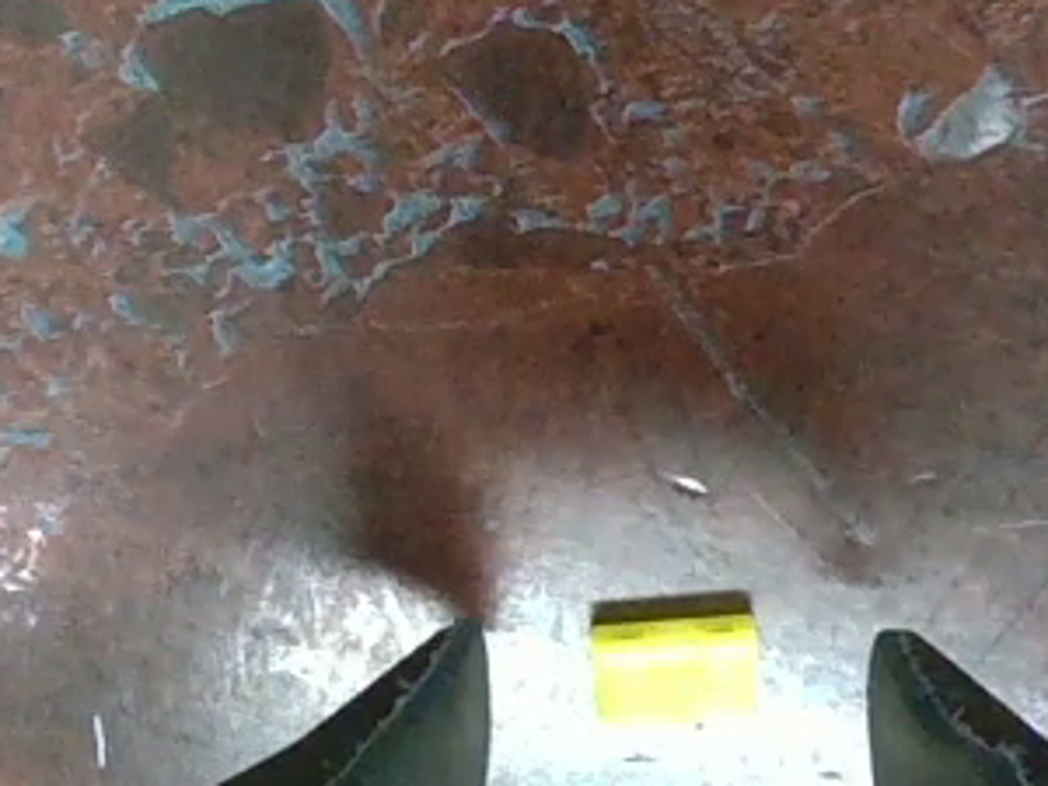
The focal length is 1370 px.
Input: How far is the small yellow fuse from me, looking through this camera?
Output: Roughly 6.2 inches.
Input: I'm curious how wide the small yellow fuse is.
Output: Roughly 0.7 inches.
